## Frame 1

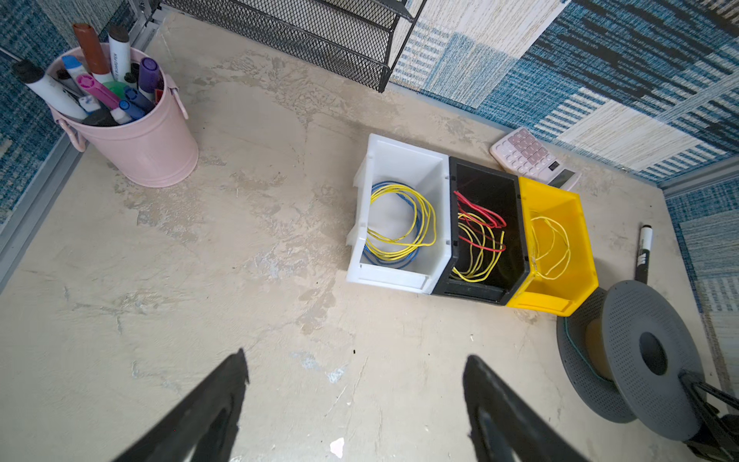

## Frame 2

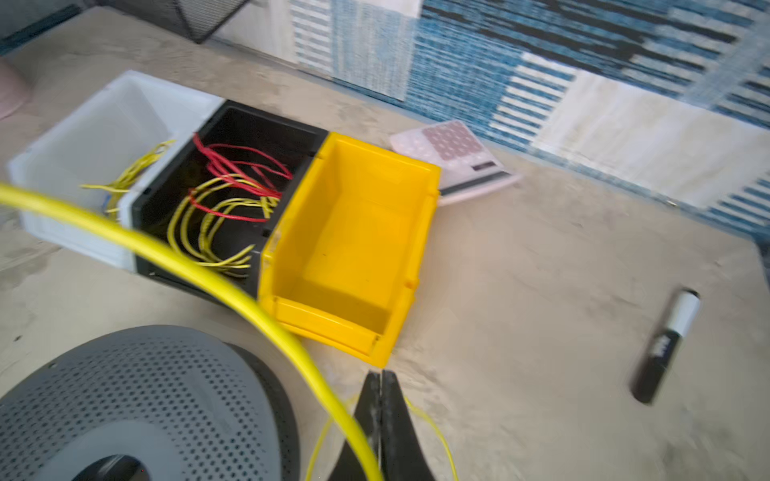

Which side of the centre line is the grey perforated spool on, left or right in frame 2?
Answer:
Left
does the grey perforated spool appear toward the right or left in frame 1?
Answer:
Right
